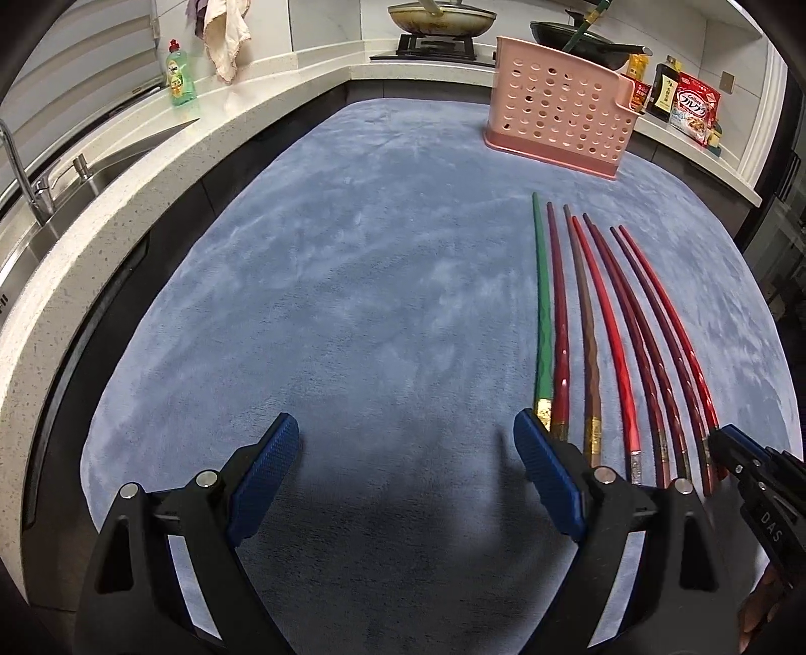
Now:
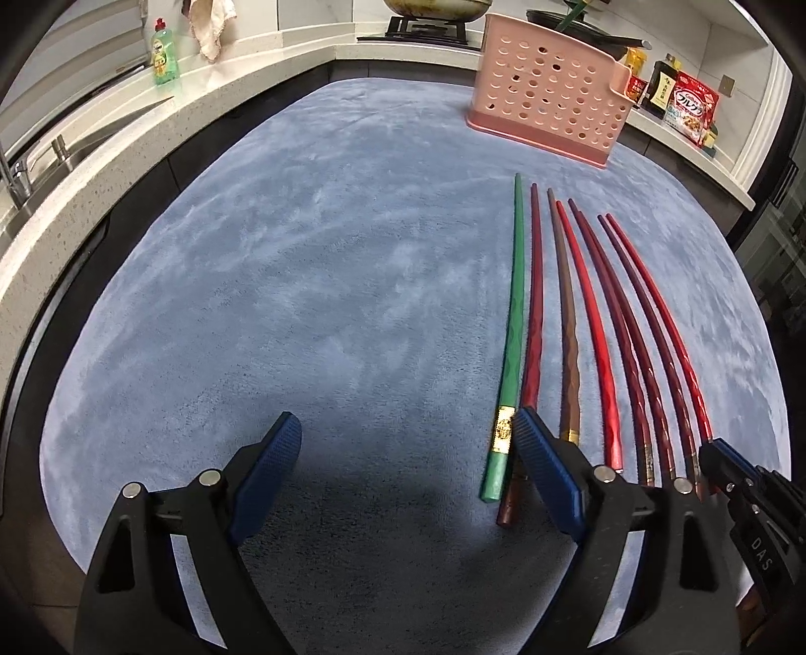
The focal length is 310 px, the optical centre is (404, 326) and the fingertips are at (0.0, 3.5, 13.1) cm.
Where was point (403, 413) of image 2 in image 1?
[453, 407]
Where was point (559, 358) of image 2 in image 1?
[581, 357]
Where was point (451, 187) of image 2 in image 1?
[478, 207]
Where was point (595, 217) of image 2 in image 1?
[607, 229]
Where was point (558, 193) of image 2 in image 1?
[574, 209]
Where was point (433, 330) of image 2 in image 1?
[474, 336]
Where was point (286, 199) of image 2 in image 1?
[330, 221]
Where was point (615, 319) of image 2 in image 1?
[628, 321]
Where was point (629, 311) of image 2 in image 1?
[641, 313]
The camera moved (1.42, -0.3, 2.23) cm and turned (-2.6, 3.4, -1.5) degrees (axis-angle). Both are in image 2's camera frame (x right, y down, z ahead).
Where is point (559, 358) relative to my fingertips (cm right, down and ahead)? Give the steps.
Same point in image 1: (581, 357)
Lens distortion: too large to triangulate
Depth ≈ 13.9 cm
Right of the camera ≈ 7.7 cm
Down from the camera ≈ 1.6 cm
From the fingertips = (right, down, depth) - fingertips = (7.7, 1.6, 13.9) - (0.0, 3.5, 13.1) = (7.7, -1.9, 0.8) cm
Would closing now pinch that exact spot? no
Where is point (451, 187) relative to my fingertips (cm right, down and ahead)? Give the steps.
Same point in image 1: (478, 207)
Lens distortion: too large to triangulate
Depth ≈ 20.7 cm
Right of the camera ≈ 3.4 cm
Down from the camera ≈ -10.1 cm
From the fingertips = (right, down, depth) - fingertips = (3.4, -10.1, 20.7) - (0.0, 3.5, 13.1) = (3.4, -13.6, 7.6) cm
Would closing now pinch that exact spot? no
